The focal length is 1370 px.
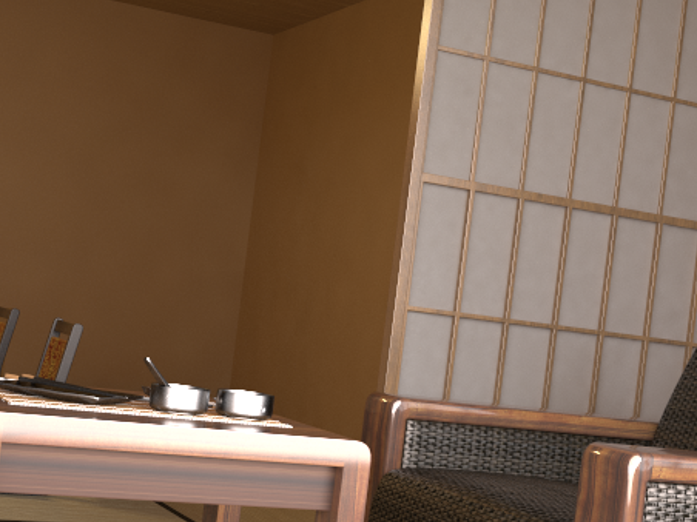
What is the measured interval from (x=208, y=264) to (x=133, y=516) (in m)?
5.09

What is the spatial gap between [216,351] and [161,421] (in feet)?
24.1

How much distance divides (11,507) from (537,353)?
5.19 feet

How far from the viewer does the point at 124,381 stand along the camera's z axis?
8855 millimetres

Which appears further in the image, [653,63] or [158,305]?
[158,305]

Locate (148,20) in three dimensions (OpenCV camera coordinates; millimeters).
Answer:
(-1291, -1552, 8899)

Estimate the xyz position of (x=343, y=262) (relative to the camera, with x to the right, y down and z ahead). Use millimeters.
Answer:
(-31, 10, 7734)

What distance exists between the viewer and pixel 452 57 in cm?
377

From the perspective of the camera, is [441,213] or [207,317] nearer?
[441,213]

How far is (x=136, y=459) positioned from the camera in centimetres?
175

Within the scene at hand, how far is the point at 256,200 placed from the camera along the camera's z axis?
914 centimetres

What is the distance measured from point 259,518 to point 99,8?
5227 millimetres

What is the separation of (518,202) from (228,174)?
6095 millimetres

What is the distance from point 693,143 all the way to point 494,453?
2302 millimetres

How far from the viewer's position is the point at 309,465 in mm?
1849

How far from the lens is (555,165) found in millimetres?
3926

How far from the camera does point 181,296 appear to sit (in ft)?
29.6

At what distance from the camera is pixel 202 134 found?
29.7ft

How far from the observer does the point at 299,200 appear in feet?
27.7

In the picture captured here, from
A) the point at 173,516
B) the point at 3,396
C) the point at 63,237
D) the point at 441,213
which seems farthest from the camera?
the point at 63,237

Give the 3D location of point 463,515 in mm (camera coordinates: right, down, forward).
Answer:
(188, 417, 2225)

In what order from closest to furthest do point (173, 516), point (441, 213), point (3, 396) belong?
1. point (3, 396)
2. point (441, 213)
3. point (173, 516)

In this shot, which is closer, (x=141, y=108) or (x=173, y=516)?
(x=173, y=516)
